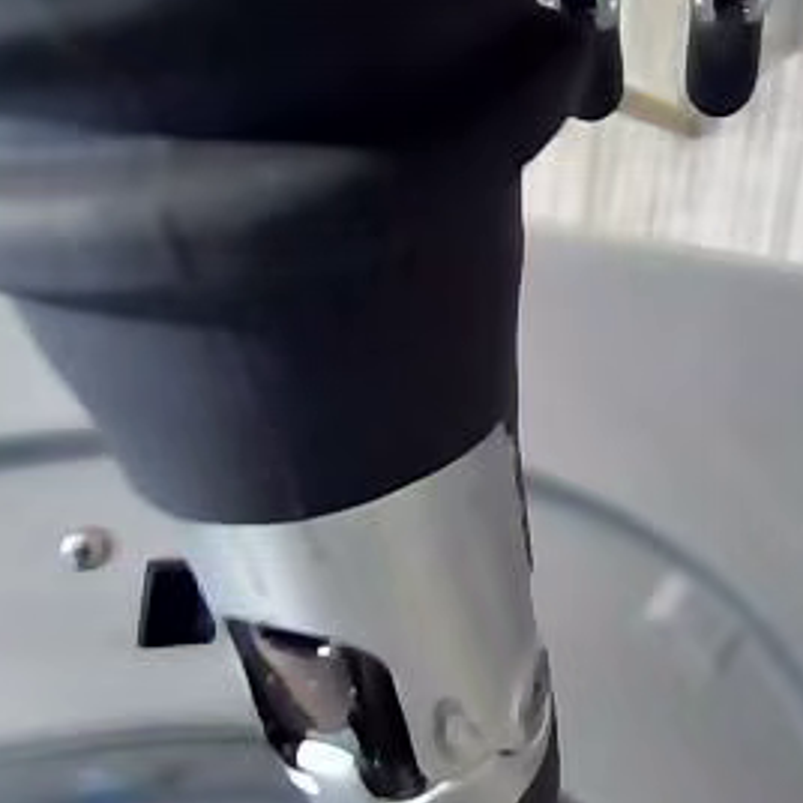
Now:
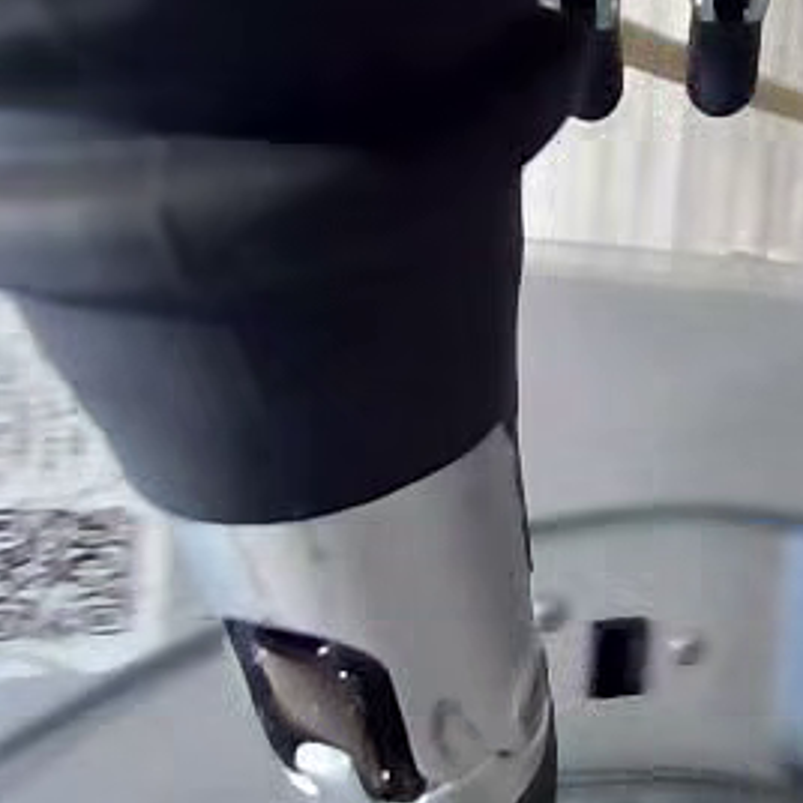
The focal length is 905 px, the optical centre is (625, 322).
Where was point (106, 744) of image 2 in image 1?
out of view
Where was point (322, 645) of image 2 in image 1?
on the gripper
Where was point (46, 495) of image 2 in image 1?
out of view
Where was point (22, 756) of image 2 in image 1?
out of view
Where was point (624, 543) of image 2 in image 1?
hidden
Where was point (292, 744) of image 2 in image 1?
on the gripper
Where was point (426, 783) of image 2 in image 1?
on the gripper
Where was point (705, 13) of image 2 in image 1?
on the gripper
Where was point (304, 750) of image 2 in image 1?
on the gripper
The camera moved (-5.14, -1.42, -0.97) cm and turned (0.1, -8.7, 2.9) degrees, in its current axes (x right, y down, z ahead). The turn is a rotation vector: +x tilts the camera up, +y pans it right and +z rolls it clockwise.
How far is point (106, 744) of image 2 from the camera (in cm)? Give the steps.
Same point in image 1: out of view, so can't triangulate
Depth by eye ≈ 14.2 cm
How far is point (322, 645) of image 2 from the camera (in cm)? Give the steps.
Same point in image 1: it moves with the camera, so can't triangulate
Depth by eye ≈ 5.9 cm
